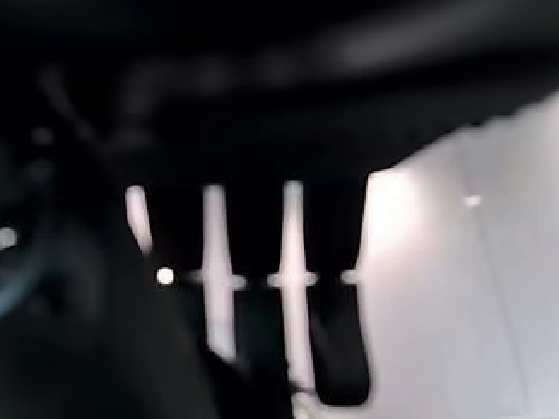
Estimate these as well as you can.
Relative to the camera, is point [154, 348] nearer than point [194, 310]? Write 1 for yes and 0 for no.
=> 1
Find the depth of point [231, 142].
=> 2.8 in
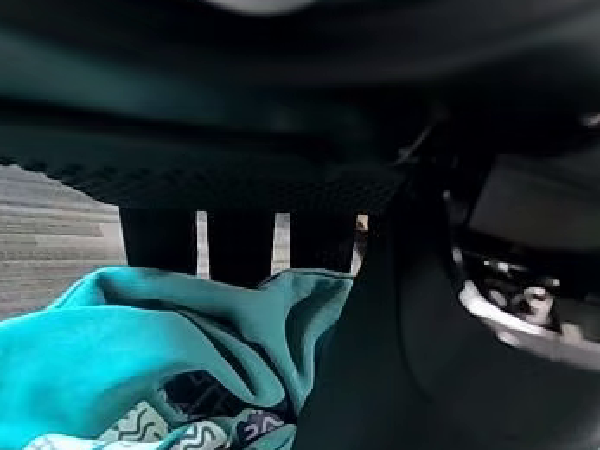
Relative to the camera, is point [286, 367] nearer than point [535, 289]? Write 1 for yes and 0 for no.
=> 0
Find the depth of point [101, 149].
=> 2.8 in
